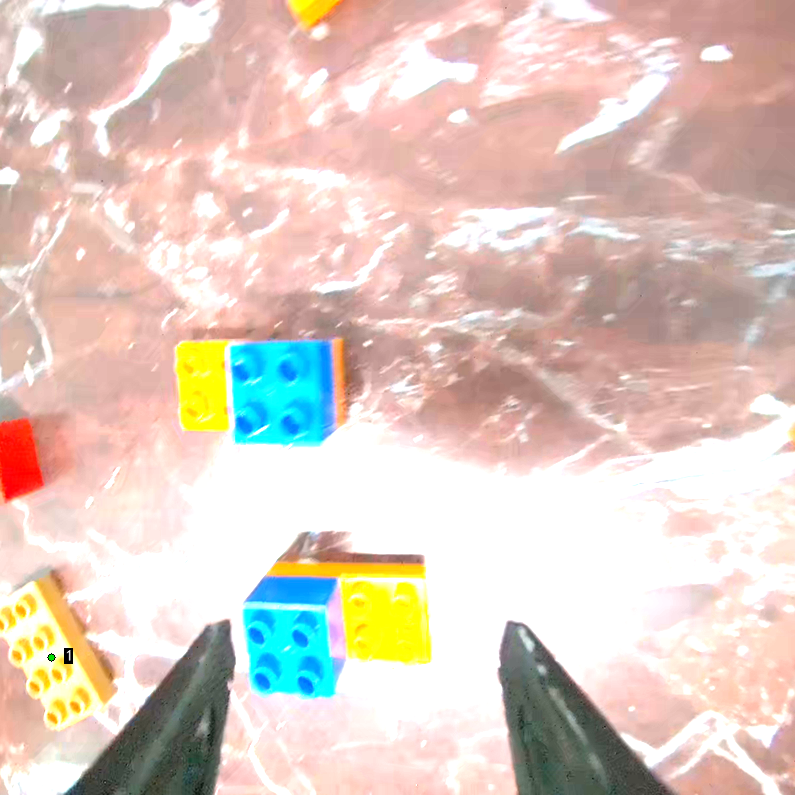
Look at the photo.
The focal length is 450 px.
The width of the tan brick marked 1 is 3.4cm.
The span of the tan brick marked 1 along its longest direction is 6.3cm.
